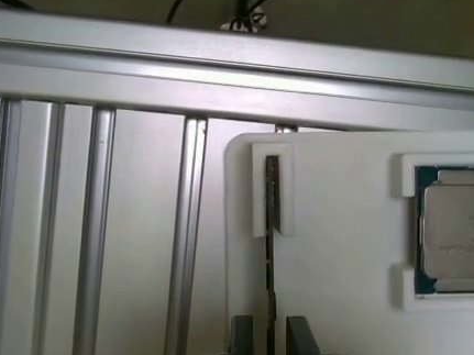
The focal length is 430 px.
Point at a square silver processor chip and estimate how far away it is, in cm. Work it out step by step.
Pixel: (473, 229)
Endpoints: (472, 184), (472, 290)
Span in pixels = 290 − 184 = 106 px
Physical span ≈ 4.4 cm
Distance = focal length × physical span / span in pixels = 430 × 4.4 / 106 = 17.8 cm
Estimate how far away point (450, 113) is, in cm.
19.2
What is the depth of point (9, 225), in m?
0.183
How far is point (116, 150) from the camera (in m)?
0.186
